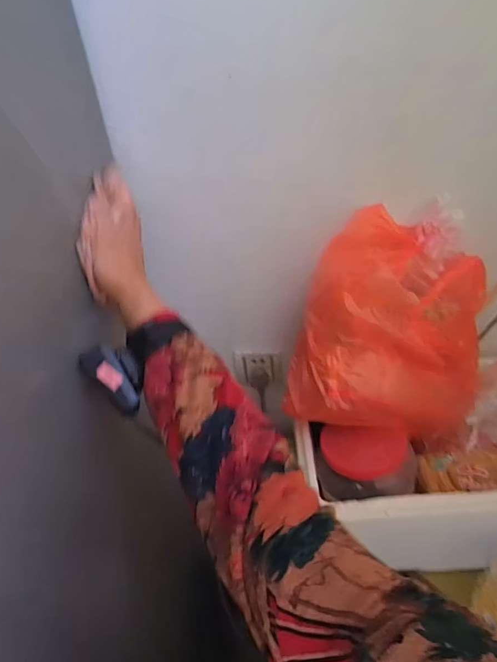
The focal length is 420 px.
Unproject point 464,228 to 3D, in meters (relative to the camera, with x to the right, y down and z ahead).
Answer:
(0.346, -0.164, 0.657)

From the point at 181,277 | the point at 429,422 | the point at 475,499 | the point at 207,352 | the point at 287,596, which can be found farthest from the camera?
the point at 181,277

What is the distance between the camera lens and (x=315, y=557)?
0.784ft

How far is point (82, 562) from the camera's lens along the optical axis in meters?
0.597

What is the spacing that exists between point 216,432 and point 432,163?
490 mm

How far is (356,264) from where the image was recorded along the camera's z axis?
546 mm

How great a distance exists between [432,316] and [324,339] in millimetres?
187

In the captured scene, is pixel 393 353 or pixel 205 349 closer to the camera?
pixel 205 349

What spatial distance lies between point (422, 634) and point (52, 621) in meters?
0.553

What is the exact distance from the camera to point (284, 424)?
82.2cm

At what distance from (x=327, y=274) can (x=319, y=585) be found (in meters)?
0.424

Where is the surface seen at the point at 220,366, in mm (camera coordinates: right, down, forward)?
(-26, 33, 384)

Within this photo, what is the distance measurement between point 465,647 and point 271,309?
0.563 meters

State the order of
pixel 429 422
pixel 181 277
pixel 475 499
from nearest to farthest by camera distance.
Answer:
pixel 475 499, pixel 429 422, pixel 181 277

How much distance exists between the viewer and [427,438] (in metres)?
0.583

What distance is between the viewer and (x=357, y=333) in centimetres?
54.3

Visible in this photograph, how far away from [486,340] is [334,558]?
592 millimetres

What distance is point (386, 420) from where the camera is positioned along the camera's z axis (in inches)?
22.13

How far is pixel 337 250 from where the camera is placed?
58.5 centimetres

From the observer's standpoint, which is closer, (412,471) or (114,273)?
(114,273)

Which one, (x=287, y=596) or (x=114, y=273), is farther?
(x=114, y=273)

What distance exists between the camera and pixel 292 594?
0.228 m

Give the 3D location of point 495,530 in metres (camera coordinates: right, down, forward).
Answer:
(0.295, 0.238, 0.480)
